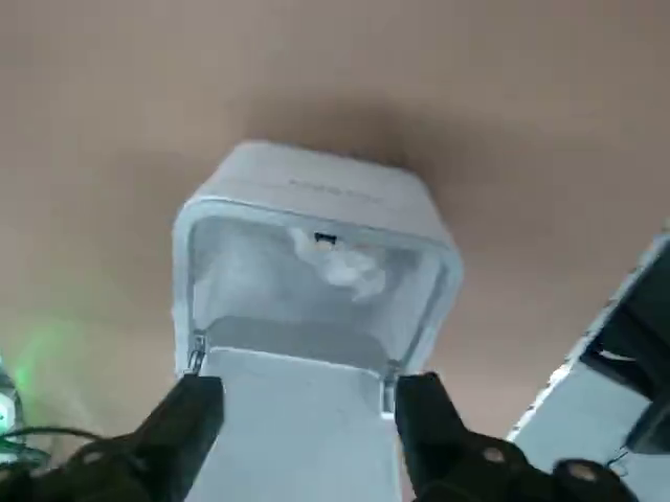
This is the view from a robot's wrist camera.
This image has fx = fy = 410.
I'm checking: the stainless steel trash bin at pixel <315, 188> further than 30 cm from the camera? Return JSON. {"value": false}
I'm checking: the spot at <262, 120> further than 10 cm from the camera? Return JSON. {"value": true}
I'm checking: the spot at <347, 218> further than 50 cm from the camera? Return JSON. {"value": false}
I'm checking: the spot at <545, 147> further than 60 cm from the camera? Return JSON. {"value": false}
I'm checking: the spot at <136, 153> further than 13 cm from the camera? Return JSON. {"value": true}
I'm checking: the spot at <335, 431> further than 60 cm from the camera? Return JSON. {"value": false}
